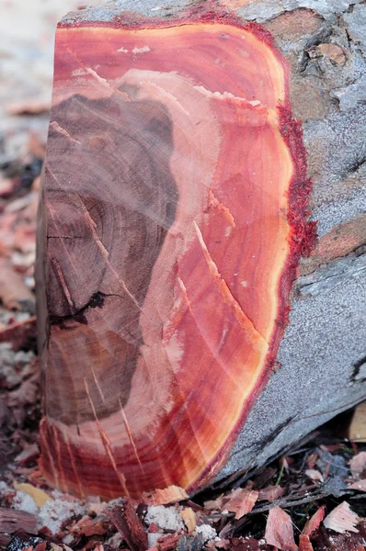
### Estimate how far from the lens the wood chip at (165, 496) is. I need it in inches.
It's about 29 inches away.

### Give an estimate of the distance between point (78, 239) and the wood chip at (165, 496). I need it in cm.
That's roughly 22 centimeters.

